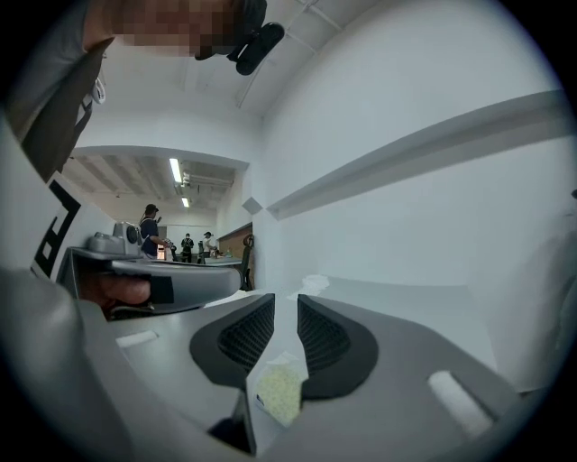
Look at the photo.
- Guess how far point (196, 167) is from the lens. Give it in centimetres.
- It's about 321.2 cm away.
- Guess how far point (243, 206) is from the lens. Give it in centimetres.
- It's about 186.0 cm away.
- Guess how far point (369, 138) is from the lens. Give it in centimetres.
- It's about 61.6 cm away.
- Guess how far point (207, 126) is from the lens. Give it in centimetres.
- It's about 140.2 cm away.
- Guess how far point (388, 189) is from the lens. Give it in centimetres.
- It's about 69.1 cm away.
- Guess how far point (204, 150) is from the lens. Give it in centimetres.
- It's about 136.8 cm away.
